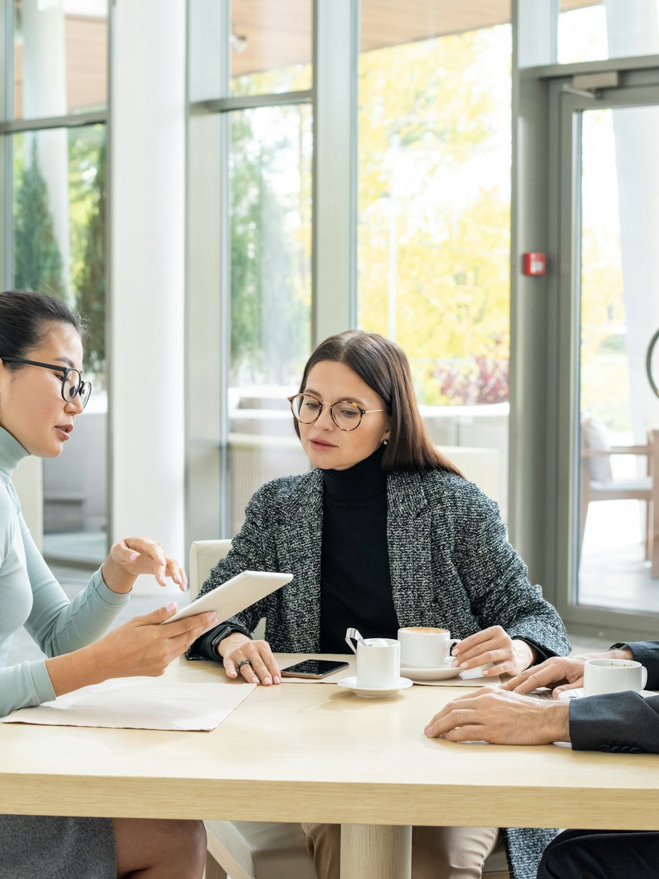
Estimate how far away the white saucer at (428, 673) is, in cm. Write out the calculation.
Edge pixels: (399, 673), (463, 670)
Actual size across the view ~ 10.2 cm
Apparent size = sqrt((463 - 399)**2 + (673 - 670)**2) = 64 px
Focal length ~ 1280 px
Depth = focal length * actual size / apparent size = 1280 * 10.2 / 64 = 204.0 cm
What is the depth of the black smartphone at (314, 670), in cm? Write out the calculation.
Edge pixels: (281, 669), (343, 668)
Actual size across the view ~ 10.3 cm
Apparent size = sqrt((343 - 281)**2 + (669 - 668)**2) = 62 px
Depth = focal length * actual size / apparent size = 1280 * 10.3 / 62 = 212.6 cm
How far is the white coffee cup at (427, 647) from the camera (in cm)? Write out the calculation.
Edge pixels: (399, 641), (457, 641)
Actual size across the view ~ 9.3 cm
Apparent size = 457 - 399 = 58 px
Depth = focal length * actual size / apparent size = 1280 * 9.3 / 58 = 205.2 cm
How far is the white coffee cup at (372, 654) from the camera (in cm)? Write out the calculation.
Edge pixels: (348, 629), (393, 687)
Actual size across the view ~ 11.0 cm
Apparent size = sqrt((393 - 348)**2 + (687 - 629)**2) = 73 px
Depth = focal length * actual size / apparent size = 1280 * 11.0 / 73 = 192.9 cm
